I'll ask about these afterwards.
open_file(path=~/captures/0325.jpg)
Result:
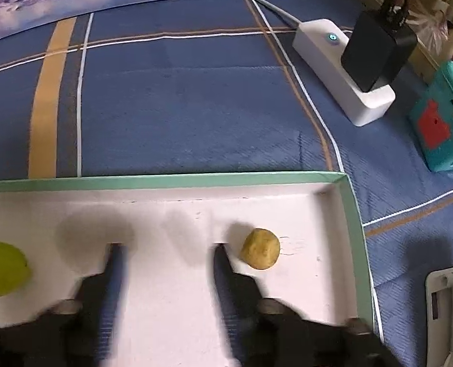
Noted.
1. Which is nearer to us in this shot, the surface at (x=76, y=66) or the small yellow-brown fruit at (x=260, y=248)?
small yellow-brown fruit at (x=260, y=248)
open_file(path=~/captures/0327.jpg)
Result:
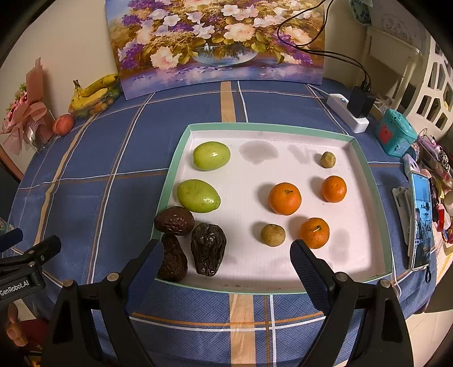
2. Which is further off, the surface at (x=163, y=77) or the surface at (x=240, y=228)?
surface at (x=163, y=77)
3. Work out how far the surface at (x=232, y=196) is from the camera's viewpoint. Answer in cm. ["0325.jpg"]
20.2
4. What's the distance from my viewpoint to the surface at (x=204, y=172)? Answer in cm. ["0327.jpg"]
24.0
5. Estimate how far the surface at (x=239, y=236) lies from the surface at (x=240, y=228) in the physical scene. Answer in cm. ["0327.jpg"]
1.0
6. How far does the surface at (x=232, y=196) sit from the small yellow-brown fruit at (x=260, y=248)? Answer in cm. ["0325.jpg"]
4.6
